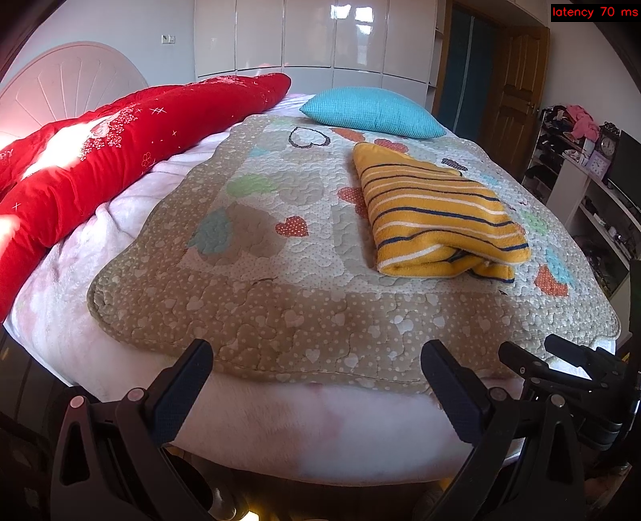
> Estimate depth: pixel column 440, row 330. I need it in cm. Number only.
20.2
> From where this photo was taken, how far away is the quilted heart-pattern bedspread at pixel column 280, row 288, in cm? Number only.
23.5
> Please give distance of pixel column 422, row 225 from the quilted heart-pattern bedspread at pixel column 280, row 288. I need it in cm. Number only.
16.4
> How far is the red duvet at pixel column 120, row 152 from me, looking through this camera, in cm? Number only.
33.6
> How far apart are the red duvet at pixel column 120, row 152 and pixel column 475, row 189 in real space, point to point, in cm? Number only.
63.7
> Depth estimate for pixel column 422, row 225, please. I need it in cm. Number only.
24.7
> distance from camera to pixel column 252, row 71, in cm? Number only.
163.9
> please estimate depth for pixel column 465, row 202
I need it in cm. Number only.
26.7
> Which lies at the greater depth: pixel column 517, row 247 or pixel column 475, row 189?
pixel column 475, row 189
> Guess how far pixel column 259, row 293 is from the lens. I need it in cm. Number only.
22.8
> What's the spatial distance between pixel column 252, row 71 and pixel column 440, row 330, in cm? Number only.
242.9
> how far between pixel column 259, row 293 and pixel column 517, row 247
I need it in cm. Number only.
31.1
